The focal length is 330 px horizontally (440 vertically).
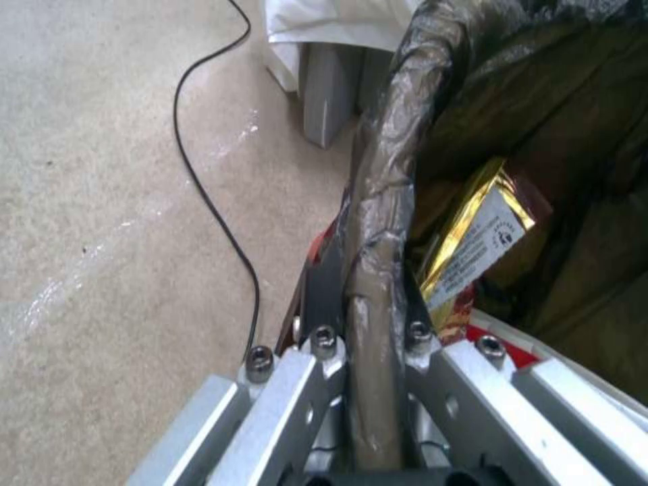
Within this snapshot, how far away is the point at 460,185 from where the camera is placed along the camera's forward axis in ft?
0.709

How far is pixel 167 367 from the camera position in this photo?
1.262ft

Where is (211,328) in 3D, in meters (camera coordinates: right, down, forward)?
(-0.141, 0.079, 0.419)

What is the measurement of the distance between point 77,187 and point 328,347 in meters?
0.553

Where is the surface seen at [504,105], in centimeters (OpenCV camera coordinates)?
(9.5, -5.5, 16.9)

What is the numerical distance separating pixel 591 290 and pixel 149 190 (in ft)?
1.815

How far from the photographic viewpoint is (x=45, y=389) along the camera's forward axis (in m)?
0.351

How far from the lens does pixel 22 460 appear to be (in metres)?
0.318

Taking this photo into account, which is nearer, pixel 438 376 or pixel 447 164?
pixel 438 376

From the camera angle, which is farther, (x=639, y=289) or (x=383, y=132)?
(x=639, y=289)

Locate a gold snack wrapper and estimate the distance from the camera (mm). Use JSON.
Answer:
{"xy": [473, 246], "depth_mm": 212}

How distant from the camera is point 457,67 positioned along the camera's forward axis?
13.3 centimetres

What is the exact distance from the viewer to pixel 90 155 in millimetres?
535

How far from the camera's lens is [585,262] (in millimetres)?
229

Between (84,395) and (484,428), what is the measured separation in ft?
1.373

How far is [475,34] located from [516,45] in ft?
0.080

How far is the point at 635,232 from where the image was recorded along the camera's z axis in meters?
0.204
